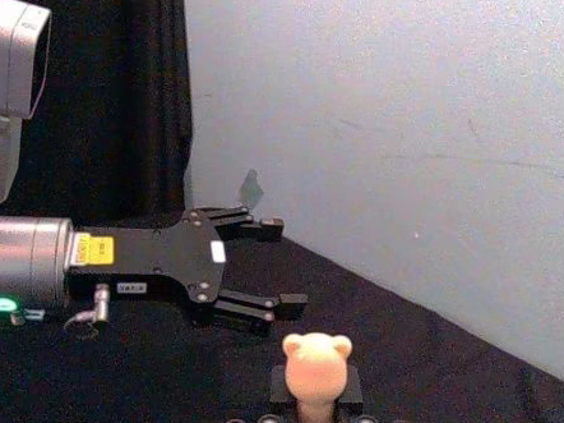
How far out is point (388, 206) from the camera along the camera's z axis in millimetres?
588

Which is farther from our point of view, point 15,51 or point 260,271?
point 260,271

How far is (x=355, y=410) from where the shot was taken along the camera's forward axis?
0.140m

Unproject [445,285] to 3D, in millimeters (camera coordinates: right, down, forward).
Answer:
(177, 80, 537)

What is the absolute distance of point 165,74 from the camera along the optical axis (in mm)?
923

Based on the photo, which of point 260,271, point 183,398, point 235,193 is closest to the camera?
point 183,398

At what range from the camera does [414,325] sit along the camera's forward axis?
51.8 centimetres

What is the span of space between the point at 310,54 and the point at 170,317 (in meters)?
0.377

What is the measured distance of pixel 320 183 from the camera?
683 millimetres

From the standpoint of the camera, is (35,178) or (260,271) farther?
(35,178)

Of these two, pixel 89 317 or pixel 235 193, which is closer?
pixel 89 317

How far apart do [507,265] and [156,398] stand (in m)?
0.340

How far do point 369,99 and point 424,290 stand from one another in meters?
0.230

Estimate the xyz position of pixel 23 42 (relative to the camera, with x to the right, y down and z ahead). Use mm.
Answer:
(-109, -71, 214)

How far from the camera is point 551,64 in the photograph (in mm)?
417

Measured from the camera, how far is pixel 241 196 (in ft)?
2.804

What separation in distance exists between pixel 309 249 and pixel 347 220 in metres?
0.094

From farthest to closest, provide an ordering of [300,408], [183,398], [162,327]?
[162,327], [183,398], [300,408]

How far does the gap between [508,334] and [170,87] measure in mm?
709

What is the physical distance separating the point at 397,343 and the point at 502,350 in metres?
0.100

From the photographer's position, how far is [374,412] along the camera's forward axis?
0.393 m

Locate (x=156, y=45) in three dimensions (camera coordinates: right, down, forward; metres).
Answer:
(-0.224, -0.296, 0.905)

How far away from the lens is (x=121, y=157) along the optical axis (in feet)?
3.195
